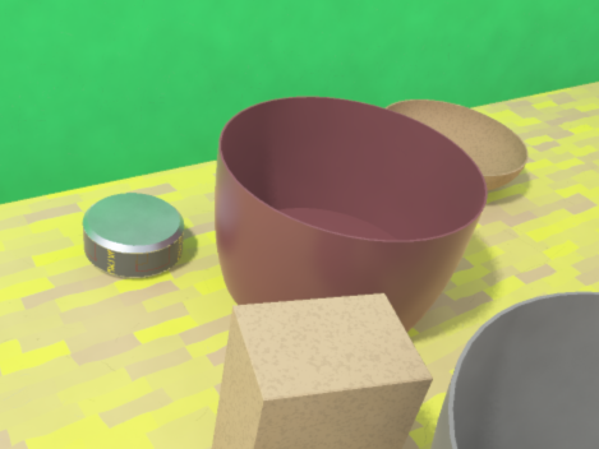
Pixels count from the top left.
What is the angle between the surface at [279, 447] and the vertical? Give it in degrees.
0°.
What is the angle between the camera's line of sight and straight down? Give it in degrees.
55°.
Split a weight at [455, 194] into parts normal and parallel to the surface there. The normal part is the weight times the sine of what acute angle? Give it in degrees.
2°.
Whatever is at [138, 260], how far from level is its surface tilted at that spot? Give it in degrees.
90°.
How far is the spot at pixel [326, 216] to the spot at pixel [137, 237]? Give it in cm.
20.2 centimeters.
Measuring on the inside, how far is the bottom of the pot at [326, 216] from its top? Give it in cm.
11.4 centimeters.
